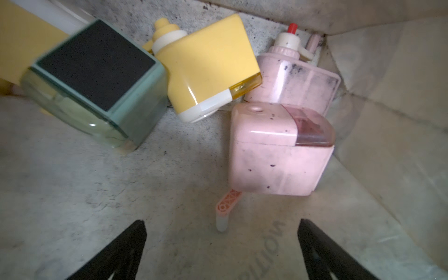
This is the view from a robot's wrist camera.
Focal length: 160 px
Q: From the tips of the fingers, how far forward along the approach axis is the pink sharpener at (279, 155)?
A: 4 centimetres
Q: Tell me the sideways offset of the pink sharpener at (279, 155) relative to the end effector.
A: 4 centimetres to the right
